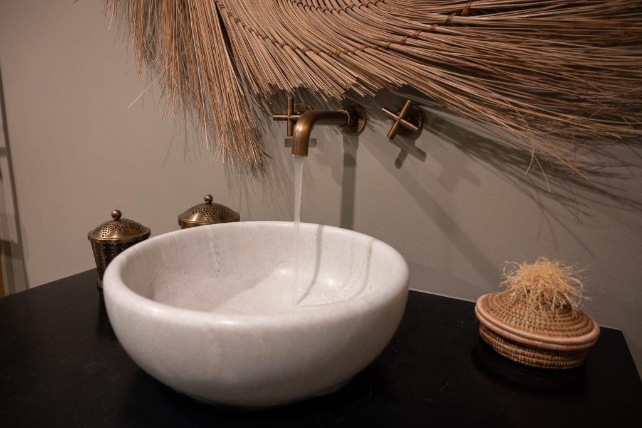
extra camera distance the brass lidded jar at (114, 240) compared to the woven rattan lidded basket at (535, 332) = 259 mm
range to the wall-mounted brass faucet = 834 mm
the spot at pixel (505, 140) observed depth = 878 mm
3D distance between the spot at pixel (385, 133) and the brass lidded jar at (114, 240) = 555 mm
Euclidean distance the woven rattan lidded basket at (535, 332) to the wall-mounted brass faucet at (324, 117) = 457 mm
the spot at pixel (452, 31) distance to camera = 821 mm
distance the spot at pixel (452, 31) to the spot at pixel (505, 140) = 209 mm
